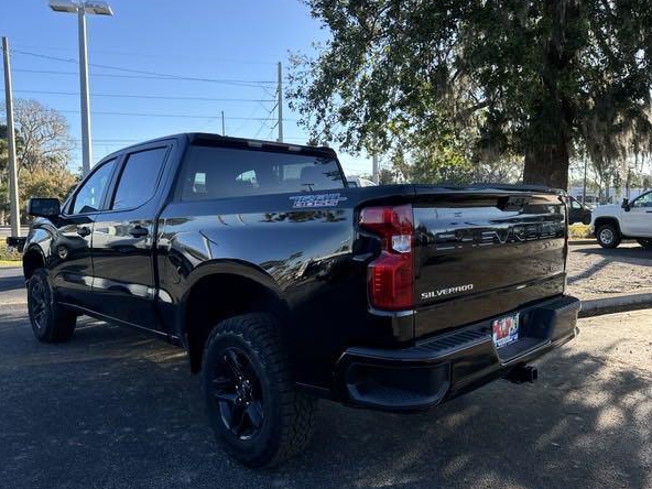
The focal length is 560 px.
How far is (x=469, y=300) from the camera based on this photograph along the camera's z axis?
2903 millimetres

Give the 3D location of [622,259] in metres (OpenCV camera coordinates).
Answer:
(6.60, 0.33, 12.31)

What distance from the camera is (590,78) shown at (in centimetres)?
775

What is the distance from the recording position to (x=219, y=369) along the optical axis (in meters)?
3.32

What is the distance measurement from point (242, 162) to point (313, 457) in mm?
2216

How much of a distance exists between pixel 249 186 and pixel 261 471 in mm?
2108

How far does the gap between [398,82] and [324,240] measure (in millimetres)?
5713

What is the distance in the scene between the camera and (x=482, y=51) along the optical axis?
21.8ft

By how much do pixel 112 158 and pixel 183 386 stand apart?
2.02 metres

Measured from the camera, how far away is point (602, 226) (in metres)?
15.3

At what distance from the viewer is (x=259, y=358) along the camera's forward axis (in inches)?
116

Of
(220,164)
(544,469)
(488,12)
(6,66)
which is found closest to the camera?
(544,469)

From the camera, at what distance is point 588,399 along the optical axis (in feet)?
13.6

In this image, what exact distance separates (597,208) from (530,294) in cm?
1389

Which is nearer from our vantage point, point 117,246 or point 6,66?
point 117,246

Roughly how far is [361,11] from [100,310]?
5.77 meters

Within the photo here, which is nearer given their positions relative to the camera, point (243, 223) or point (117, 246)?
point (243, 223)

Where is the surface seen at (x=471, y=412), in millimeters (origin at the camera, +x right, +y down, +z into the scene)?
(1022, 1176, 3900)

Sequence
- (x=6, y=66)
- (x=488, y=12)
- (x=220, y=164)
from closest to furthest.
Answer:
(x=220, y=164) < (x=488, y=12) < (x=6, y=66)

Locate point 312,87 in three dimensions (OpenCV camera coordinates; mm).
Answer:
(-225, -2572, 9108)

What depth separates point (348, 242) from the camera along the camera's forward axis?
8.51 feet

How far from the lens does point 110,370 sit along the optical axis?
16.2 feet

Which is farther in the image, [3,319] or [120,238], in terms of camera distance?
[3,319]
